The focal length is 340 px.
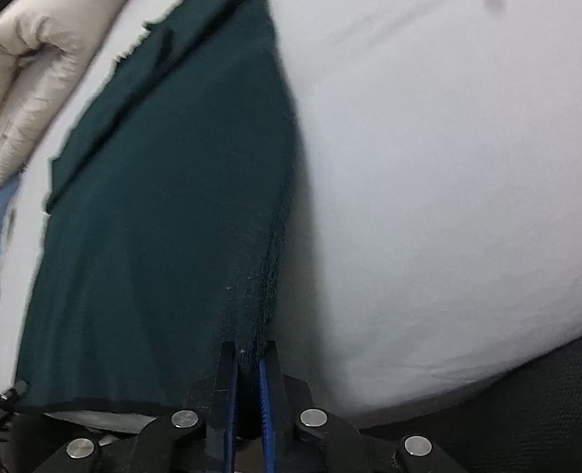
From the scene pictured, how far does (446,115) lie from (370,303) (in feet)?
0.326

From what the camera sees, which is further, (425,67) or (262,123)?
(262,123)

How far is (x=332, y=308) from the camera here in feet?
0.505

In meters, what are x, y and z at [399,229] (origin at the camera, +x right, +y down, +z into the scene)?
(0.048, -0.004, 0.146)

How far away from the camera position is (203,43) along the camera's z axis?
32.5 cm

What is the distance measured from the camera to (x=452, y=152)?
0.141 metres

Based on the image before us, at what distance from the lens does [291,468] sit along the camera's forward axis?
64 mm

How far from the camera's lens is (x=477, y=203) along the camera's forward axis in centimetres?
12.8

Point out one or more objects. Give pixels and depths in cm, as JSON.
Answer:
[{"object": "folded beige duvet", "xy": [38, 57], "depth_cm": 76.7}]

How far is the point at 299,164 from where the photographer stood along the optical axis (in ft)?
0.637

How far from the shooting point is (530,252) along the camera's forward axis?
0.365 feet

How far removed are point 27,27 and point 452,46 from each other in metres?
1.104

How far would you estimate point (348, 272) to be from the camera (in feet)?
0.506

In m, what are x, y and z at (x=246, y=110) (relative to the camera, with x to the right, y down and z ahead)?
(-0.031, -0.093, 0.235)

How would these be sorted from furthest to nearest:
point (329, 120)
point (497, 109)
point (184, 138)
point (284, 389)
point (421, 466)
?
point (184, 138) > point (329, 120) > point (497, 109) > point (284, 389) > point (421, 466)

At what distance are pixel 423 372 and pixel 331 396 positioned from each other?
0.148ft

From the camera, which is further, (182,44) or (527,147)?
(182,44)

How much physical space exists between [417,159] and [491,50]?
0.277 feet
